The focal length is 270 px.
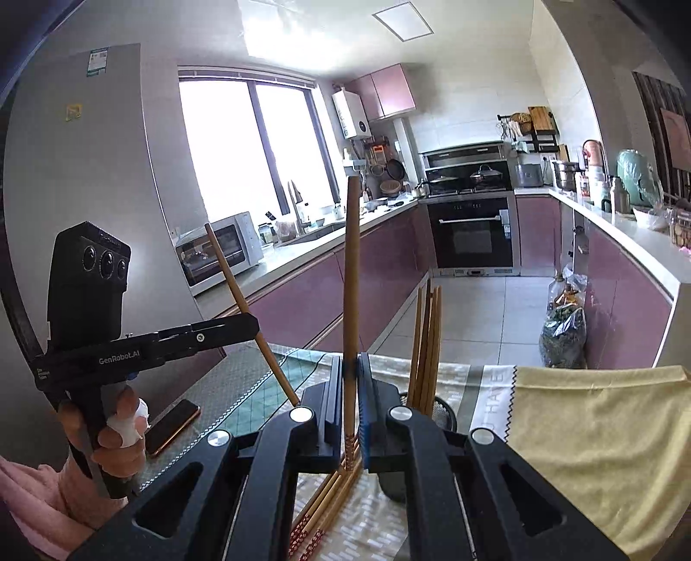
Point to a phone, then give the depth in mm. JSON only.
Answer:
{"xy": [173, 425], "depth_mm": 392}

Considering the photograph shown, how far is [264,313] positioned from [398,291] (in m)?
1.24

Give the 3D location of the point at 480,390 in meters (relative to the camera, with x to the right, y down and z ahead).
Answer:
(0.189, 0.131, 0.328)

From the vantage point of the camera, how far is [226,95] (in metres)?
1.35

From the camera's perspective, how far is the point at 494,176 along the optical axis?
1.94 metres

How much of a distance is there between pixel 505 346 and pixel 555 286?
51.3 cm

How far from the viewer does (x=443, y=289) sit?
228.8 centimetres

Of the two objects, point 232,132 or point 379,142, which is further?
point 379,142

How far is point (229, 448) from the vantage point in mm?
62

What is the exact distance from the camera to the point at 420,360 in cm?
24.0

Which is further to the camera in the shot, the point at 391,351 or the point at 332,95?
the point at 332,95

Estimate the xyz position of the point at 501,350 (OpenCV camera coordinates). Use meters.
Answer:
(0.918, 0.309, 1.370)

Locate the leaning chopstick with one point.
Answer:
(242, 302)

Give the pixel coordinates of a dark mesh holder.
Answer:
[443,409]

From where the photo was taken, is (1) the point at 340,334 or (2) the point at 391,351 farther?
(2) the point at 391,351

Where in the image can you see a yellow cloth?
(596, 432)

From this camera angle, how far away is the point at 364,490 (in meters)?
0.24

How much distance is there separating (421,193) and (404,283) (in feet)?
3.63

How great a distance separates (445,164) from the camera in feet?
7.75

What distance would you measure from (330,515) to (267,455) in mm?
249

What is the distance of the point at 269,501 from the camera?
0.05 metres
